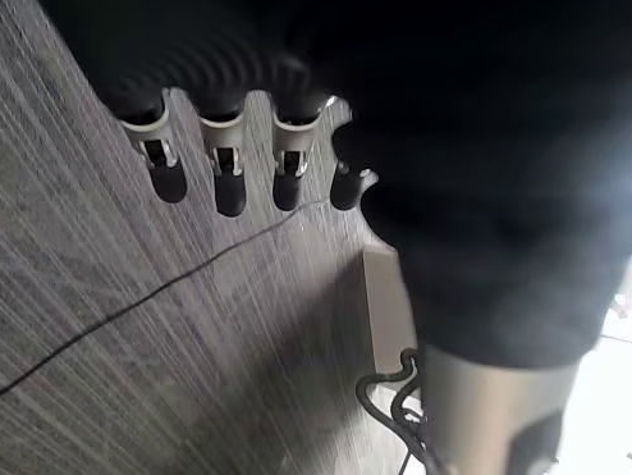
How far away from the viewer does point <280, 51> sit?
0.071 m.
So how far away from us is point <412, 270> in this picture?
0.064 m.
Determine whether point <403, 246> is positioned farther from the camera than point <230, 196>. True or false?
False.
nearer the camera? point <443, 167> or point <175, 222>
Point <443, 167>.
